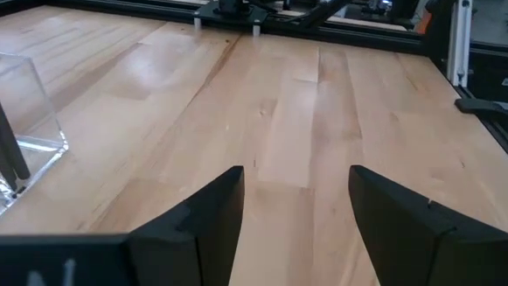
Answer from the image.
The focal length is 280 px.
If the hand keeps moving straight where it points, how far until the fingertips are level with the organizer @ [27, 110] in mm? Answer in a sentence.
The remaining forward travel before the fingers are even with the organizer @ [27, 110] is 162 mm.
How far sideways must you move the gripper to be aligned with the organizer @ [27, 110] in mm? Answer in a sentence.
Compared with the fingertips, the organizer @ [27, 110] sits off to the side by 247 mm left.
